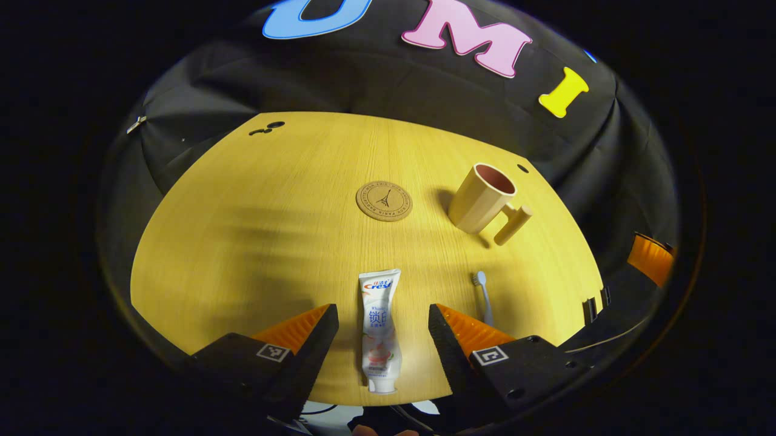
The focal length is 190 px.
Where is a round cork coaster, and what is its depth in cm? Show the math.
Location: (384, 200)
Edge pixels: (357, 192), (410, 210)
Size in pixels = sqrt((410 - 357)**2 + (210 - 192)**2) = 56 px
True size ~ 9.4 cm
Distance from the camera = focal length * true size / size in pixels = 190 * 9.4 / 56 = 31.9 cm
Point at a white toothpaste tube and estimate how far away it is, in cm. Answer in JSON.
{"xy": [381, 355], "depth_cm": 15.2}
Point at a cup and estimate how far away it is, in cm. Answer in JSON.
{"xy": [486, 192], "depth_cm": 23.4}
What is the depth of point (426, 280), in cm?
24.3
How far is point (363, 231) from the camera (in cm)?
27.4
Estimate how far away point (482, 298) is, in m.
0.237
